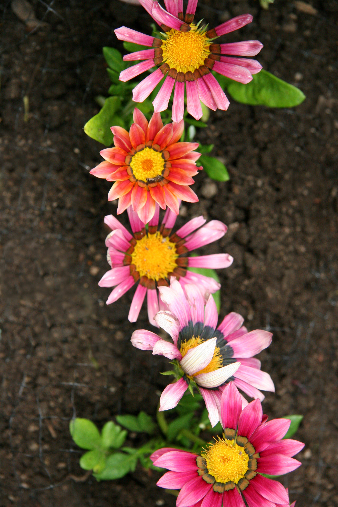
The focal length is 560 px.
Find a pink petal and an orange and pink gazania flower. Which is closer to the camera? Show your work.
Pink petal: at (230, 406), depth ≈ 24.7 cm
Orange and pink gazania flower: at (149, 166), depth ≈ 27.3 cm
Comparison: 24.7 < 27.3
Closer to the camera: pink petal
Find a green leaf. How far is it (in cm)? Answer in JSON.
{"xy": [264, 90], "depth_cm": 32.2}
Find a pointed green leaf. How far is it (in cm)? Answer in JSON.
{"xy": [104, 122], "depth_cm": 28.5}
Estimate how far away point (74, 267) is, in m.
0.349
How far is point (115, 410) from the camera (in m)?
0.354
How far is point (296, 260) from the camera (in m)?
0.389
